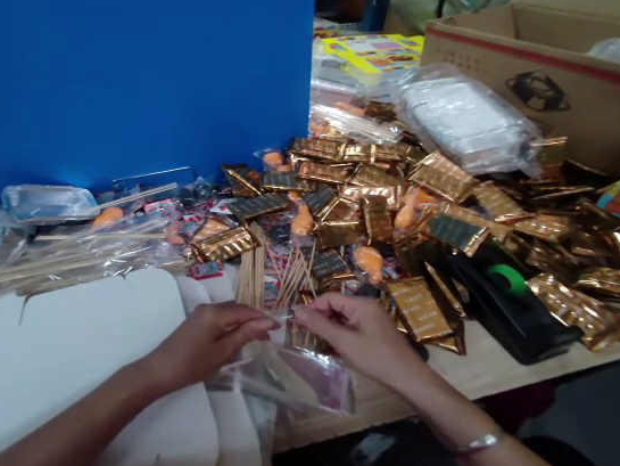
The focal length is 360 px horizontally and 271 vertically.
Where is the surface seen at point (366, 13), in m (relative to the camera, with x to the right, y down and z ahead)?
(0.266, -1.292, 1.413)

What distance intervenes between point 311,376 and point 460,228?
0.30m

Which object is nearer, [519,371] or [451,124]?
[519,371]

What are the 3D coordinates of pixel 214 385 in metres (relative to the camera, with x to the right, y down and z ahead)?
(-0.100, 0.194, 0.399)

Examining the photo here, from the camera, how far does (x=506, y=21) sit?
0.82 m

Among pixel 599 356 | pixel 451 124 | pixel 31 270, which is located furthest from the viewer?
pixel 451 124

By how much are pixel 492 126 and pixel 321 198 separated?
1.011ft

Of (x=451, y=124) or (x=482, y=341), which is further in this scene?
(x=451, y=124)

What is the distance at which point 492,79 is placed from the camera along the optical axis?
70.9 centimetres

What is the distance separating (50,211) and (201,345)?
0.45 metres

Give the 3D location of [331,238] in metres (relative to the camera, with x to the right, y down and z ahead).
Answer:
(0.028, 0.006, 0.559)

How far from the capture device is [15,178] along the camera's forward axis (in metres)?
0.51

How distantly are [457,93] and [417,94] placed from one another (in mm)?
67

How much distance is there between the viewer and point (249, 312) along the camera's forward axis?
0.37 meters

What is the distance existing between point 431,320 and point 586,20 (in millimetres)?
842

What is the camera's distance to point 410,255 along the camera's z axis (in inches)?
20.70

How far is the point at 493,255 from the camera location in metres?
0.53

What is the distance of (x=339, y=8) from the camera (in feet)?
5.04

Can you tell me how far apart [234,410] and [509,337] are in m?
0.32

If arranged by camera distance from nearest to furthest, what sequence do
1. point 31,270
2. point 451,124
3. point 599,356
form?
point 31,270
point 599,356
point 451,124

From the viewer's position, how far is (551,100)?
2.115ft

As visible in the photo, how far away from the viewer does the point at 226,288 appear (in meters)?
0.52
